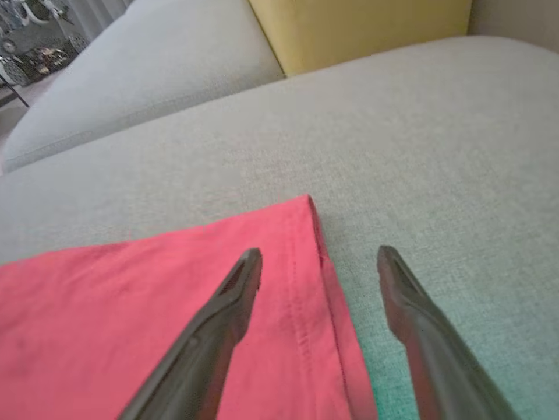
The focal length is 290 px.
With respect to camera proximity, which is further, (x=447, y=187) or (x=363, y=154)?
(x=363, y=154)

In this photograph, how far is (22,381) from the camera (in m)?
0.147

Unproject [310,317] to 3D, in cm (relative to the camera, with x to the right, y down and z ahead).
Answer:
(1.4, 4.8, 12.6)

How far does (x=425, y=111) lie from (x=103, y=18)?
3.833 meters

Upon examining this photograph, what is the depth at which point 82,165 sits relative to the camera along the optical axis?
31.9cm

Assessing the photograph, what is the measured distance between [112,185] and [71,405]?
0.179 m

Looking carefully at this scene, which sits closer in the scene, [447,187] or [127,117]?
[447,187]

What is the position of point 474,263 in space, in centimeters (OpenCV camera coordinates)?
(10.0, 2.7, 13.4)

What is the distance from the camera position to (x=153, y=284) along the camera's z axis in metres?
0.164

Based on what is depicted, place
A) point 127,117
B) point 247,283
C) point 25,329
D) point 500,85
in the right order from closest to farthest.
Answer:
point 247,283 → point 25,329 → point 500,85 → point 127,117

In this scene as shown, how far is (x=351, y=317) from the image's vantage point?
0.440ft

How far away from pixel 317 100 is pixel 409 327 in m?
0.257

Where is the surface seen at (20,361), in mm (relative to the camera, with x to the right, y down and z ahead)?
(-135, 79, 155)

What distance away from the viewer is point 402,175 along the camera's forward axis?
186 millimetres

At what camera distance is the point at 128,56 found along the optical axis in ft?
2.137

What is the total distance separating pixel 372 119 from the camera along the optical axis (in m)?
0.239

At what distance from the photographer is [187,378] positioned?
62 millimetres

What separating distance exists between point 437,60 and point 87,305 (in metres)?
0.373

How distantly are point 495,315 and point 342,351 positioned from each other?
73 mm

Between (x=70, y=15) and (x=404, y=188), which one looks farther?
(x=70, y=15)

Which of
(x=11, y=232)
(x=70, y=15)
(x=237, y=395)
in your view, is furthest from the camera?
(x=70, y=15)

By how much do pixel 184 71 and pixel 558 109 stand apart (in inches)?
21.28

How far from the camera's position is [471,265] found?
134mm
